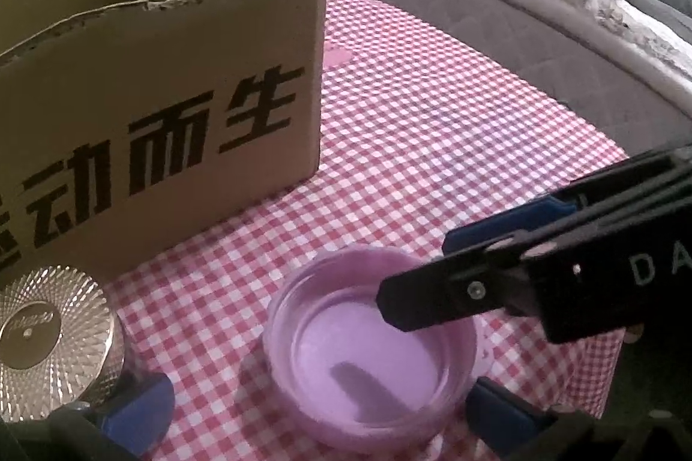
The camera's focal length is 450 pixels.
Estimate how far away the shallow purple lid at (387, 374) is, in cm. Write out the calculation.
Actual size ≈ 7.2 cm
Edge pixels: (294, 271), (438, 431)
Apparent size = √((438 − 294)² + (431 − 271)²) = 215 px
Distance = focal length × actual size ÷ apparent size = 450 × 7.2 ÷ 215 = 15.1 cm
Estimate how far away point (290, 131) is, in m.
0.18
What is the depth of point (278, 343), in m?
0.14
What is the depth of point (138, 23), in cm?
10.6
